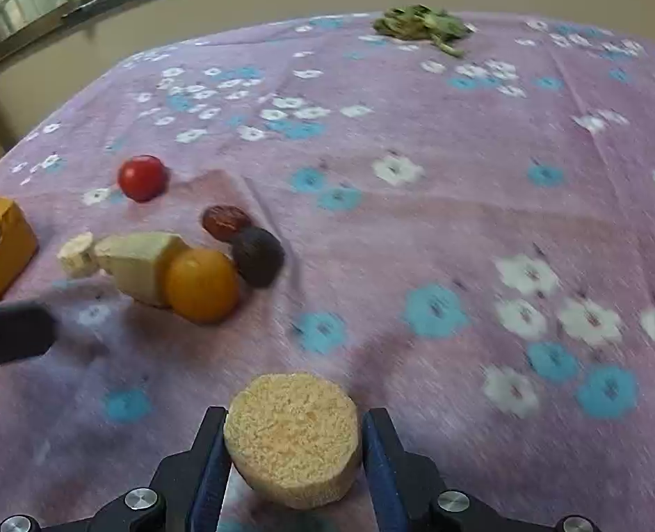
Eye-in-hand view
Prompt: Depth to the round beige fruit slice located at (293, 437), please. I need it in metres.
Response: 0.10 metres

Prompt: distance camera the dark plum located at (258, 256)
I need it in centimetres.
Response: 18 centimetres

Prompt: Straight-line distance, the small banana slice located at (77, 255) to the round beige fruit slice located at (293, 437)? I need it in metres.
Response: 0.19 metres

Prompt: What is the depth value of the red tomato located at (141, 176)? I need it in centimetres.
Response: 25 centimetres

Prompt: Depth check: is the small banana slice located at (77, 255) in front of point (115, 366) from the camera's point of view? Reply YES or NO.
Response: NO

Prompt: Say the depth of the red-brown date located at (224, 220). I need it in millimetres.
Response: 209 millimetres

